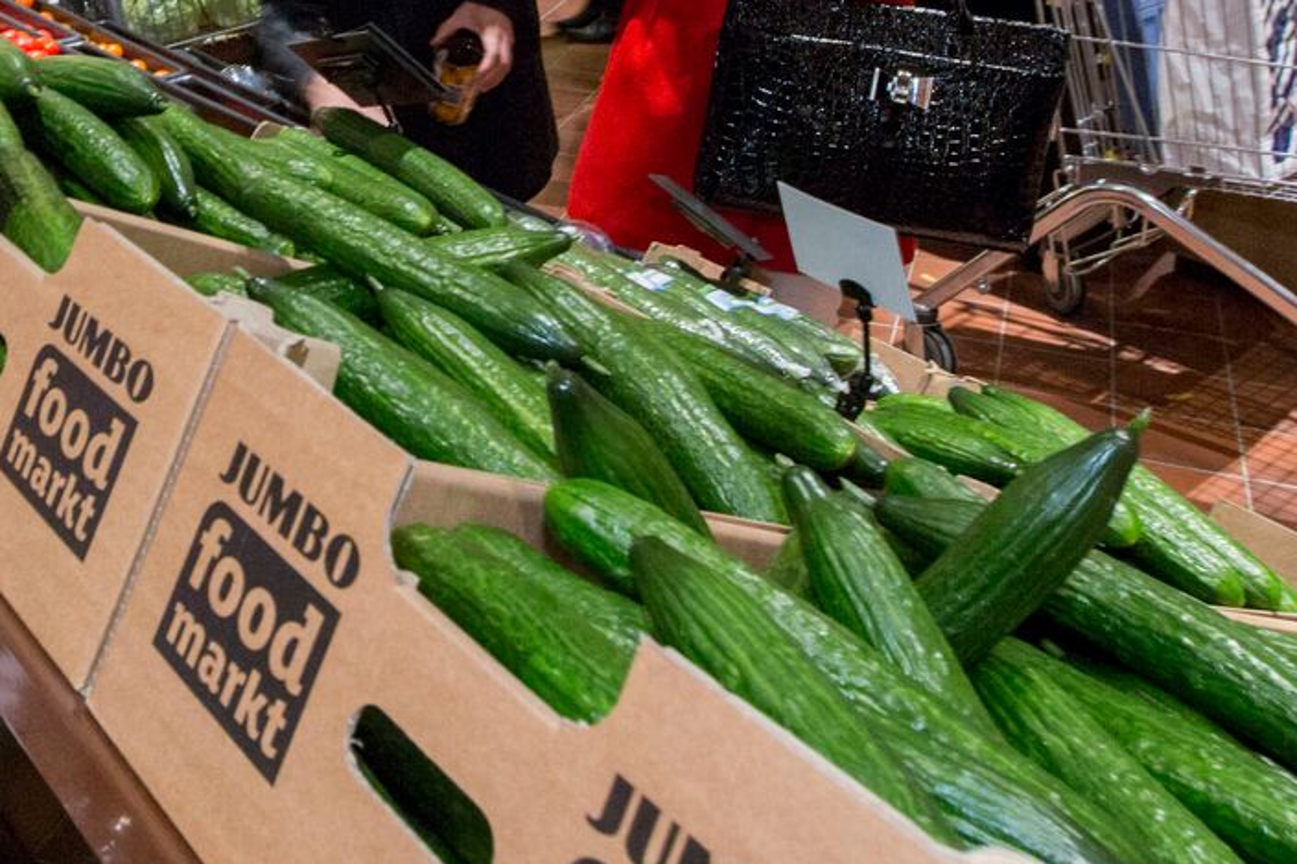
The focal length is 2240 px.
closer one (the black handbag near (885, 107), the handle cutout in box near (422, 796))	The handle cutout in box
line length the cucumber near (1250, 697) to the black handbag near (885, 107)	1.098 m
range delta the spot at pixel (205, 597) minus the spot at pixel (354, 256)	-0.258 m
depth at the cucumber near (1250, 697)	1.043 m
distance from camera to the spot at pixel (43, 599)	1.148 m
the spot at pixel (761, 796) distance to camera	0.843 m
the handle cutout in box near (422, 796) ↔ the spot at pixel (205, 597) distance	0.152 m
